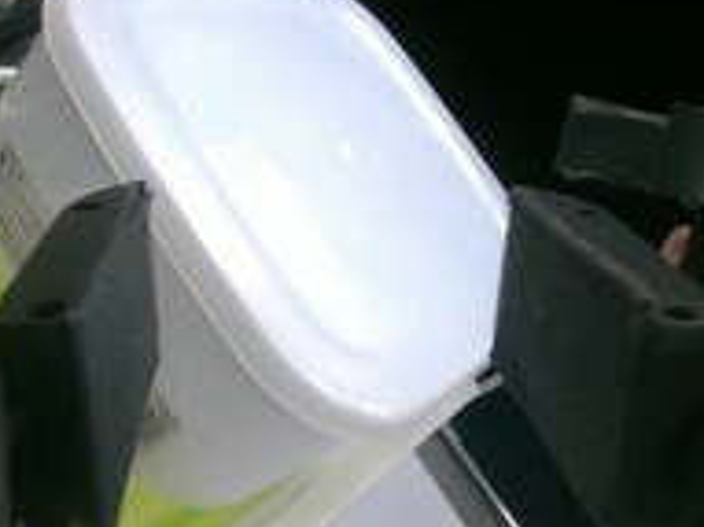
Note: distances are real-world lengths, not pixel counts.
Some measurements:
I'd like to know the distance between point [488, 108] and point [610, 86]. Roughly is fine. Tell me briefly.
Answer:
Somewhere around 204 mm.
Where along the depth axis is point [488, 108], counting from the camera? Roughly is fine. Tell me briefly.
Answer:
About 1460 mm.
Depth of point [639, 160] from the viewer? Roughly is fine. Tell me briefly.
Answer:
Looks like 259 mm.
how far away is point [466, 64] from the camera in this shot
Roughly is fine. Tell me briefly.
Answer:
Close to 1452 mm.
Is point [436, 521] or point [610, 86] the nearer one? Answer in a sentence.
Answer:
Pretty sure it's point [436, 521].
